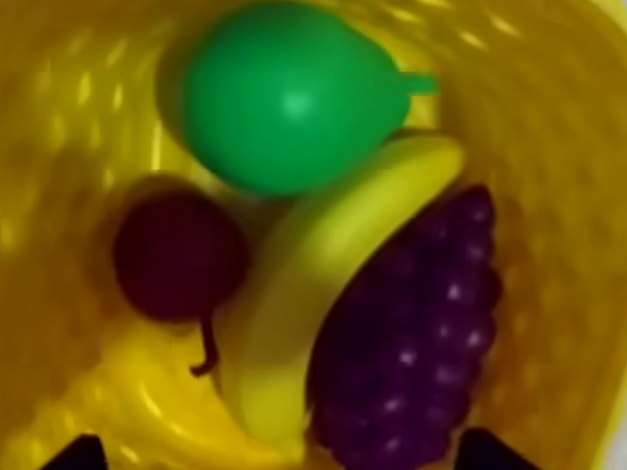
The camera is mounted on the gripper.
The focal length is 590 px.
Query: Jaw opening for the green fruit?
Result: 0.066 metres
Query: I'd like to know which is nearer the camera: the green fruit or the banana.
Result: the green fruit
